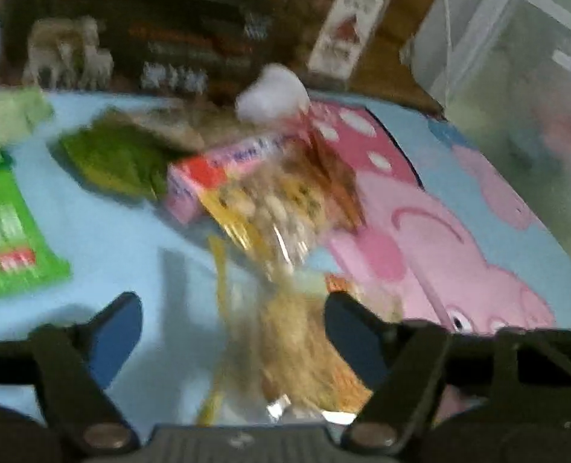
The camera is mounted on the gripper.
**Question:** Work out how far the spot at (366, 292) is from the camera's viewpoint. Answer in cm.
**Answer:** 24.4 cm

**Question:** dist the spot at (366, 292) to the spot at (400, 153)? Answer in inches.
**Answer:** 8.4 in

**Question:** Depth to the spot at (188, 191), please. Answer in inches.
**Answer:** 8.2 in

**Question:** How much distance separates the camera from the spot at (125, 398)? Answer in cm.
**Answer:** 14.2 cm

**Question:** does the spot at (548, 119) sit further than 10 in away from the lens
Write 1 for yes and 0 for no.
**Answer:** 1

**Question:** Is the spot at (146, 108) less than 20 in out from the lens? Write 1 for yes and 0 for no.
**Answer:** 1

